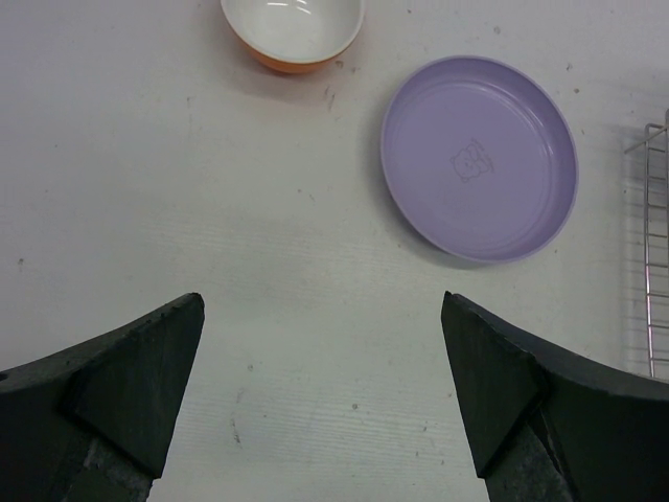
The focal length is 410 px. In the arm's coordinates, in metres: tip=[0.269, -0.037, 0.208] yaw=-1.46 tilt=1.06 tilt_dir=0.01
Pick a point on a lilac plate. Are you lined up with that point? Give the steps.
Lilac plate: at (479, 152)
Where the gripper would land if lowered straight down: (283, 333)
Gap right in the picture: about 0.181 m
Gap up in the picture: about 0.173 m
Picture right, in the arm's axes = (cos(yaw), sin(yaw)) = (cos(-1.46), sin(-1.46)) = (0.111, -0.994)
Picture up, in the arm's axes = (-sin(yaw), cos(yaw)) = (0.994, 0.111)
Move = gap right * picture right + gap up * picture up = 0.181 * (0.111, -0.994) + 0.173 * (0.994, 0.111) = (0.192, -0.161) m
Target = tip + move = (0.269, -0.037) + (0.192, -0.161) = (0.461, -0.198) m
Distance to move = sqrt(0.192^2 + (-0.161)^2) = 0.251 m
Lined up (within 0.02 m)? 0.251 >= 0.02, so no
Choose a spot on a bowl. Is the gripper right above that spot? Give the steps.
Bowl: at (291, 36)
Where the gripper would land if lowered straight down: (283, 333)
Gap right in the picture: about -0.003 m
Gap up in the picture: about 0.267 m
Picture right, in the arm's axes = (cos(yaw), sin(yaw)) = (cos(-1.46), sin(-1.46)) = (0.111, -0.994)
Picture up, in the arm's axes = (-sin(yaw), cos(yaw)) = (0.994, 0.111)
Move = gap right * picture right + gap up * picture up = -0.003 * (0.111, -0.994) + 0.267 * (0.994, 0.111) = (0.265, 0.033) m
Target = tip + move = (0.269, -0.037) + (0.265, 0.033) = (0.534, -0.004) m
Distance to move = sqrt(0.265^2 + 0.033^2) = 0.267 m
Lined up (within 0.02 m)? 0.267 >= 0.02, so no
